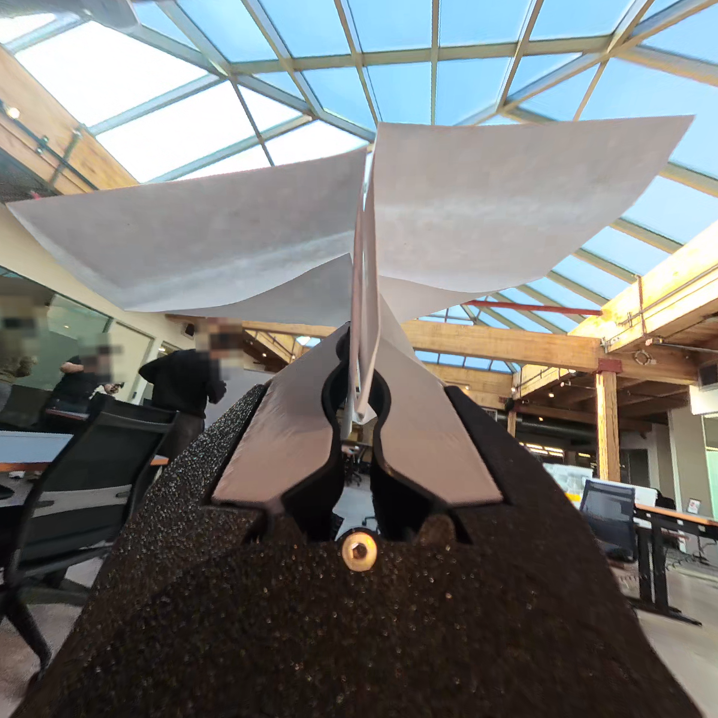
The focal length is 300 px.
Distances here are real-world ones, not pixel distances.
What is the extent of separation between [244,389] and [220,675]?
3012mm

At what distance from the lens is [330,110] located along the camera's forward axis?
4.345 meters

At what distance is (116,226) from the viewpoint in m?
0.074

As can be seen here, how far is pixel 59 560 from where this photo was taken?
117.3 centimetres

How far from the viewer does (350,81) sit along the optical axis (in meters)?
3.766

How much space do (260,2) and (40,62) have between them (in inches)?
95.29

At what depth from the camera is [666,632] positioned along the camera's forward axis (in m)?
2.457

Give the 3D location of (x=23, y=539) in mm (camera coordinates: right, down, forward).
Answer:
(-1159, 624, 1046)

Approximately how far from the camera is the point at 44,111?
3.352m

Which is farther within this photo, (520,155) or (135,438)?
(135,438)

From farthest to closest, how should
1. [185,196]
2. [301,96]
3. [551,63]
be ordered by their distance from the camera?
[301,96] → [551,63] → [185,196]

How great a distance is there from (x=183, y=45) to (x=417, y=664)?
17.986ft

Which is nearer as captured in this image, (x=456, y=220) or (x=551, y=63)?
(x=456, y=220)

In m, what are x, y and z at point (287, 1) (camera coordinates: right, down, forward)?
(-0.690, -3.466, 2.922)

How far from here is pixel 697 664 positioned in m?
2.059

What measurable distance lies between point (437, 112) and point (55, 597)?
5.704m

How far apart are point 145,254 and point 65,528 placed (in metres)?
1.717

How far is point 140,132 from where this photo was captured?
13.340ft

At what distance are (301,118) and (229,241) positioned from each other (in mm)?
5677

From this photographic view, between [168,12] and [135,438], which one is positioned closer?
[135,438]

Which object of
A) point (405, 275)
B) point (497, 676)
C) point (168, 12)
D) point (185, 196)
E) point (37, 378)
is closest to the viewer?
point (497, 676)

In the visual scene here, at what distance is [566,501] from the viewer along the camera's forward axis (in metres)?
0.064

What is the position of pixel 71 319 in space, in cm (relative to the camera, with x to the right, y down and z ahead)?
(-475.2, -66.0, 500.6)
